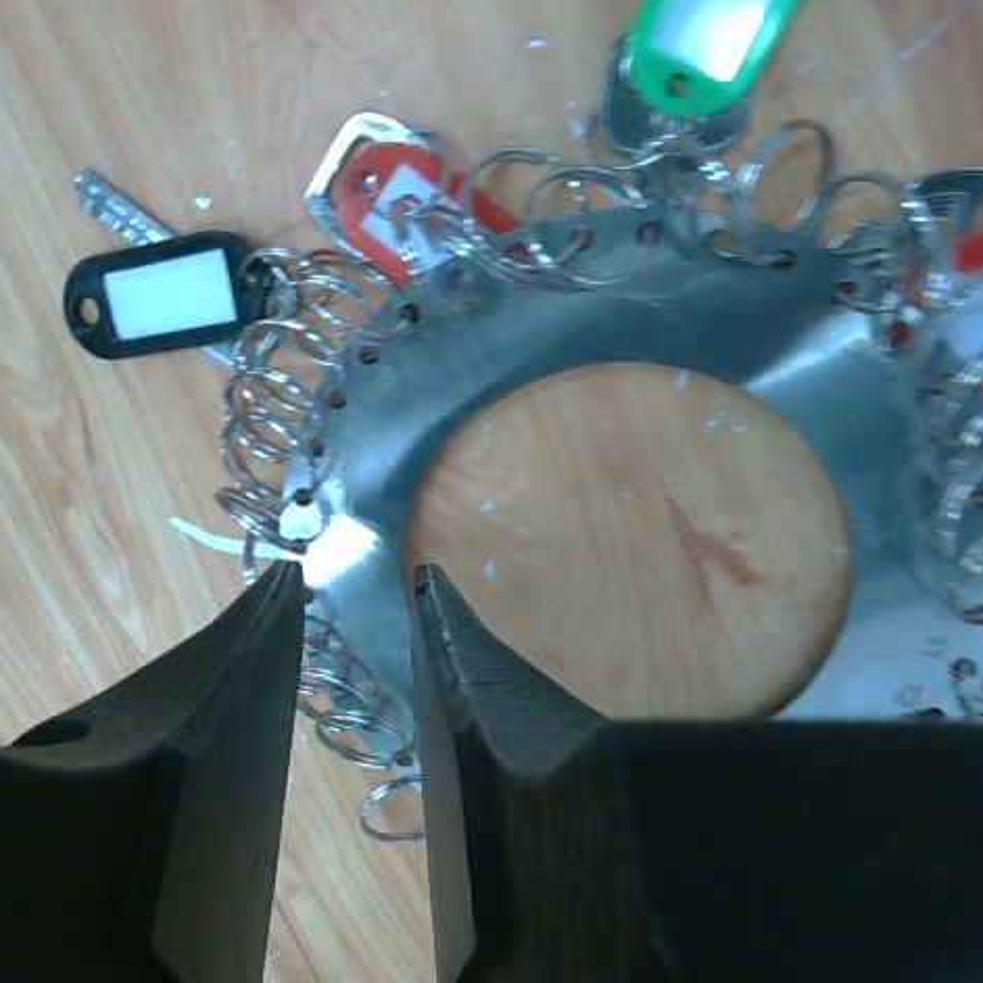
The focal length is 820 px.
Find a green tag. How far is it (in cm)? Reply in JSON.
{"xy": [704, 34], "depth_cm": 13.0}
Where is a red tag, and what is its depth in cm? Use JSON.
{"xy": [389, 170], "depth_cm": 15.1}
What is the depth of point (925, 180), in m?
0.133
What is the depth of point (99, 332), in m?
0.174
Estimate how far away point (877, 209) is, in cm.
13.6
